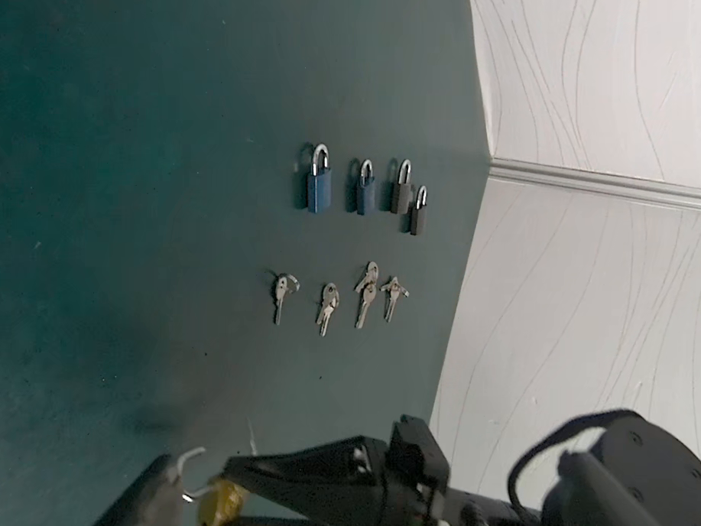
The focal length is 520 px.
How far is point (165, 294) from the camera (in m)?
0.243
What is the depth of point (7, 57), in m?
0.162
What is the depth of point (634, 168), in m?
0.921
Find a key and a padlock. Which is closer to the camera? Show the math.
Key: at (365, 286), depth ≈ 48.0 cm
Padlock: at (319, 178), depth ≈ 34.8 cm
Compare the depths: 34.8 < 48.0
Answer: padlock
